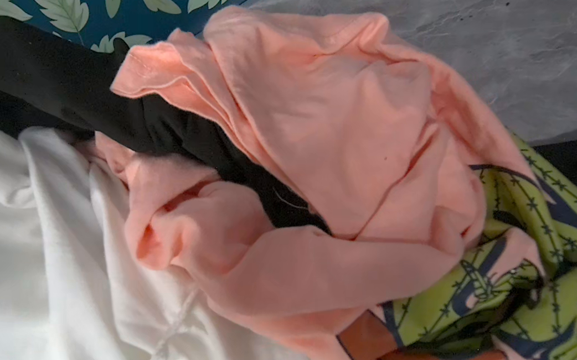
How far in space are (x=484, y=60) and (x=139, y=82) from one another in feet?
0.857

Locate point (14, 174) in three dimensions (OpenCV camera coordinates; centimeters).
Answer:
(-14.7, -0.3, 18.0)

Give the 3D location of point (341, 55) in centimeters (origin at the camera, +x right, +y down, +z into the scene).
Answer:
(2.7, -6.2, 21.4)

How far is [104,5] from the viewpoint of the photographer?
1.316 ft

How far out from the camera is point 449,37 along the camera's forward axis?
0.336 metres

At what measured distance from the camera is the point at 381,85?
196 millimetres

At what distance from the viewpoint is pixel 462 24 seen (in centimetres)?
33.8

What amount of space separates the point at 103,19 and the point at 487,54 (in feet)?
1.244

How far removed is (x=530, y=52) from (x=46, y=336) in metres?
0.362

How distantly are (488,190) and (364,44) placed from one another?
0.095m

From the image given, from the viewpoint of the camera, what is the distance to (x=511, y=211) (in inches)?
7.68

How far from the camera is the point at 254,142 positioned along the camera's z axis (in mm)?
182

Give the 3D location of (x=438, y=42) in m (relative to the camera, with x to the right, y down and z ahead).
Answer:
(0.119, -0.104, 0.338)

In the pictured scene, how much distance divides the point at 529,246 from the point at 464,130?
0.061 m

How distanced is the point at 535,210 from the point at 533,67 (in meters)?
0.158

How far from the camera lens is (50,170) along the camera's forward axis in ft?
0.603

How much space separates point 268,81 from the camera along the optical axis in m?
0.195

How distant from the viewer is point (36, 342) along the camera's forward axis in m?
0.163
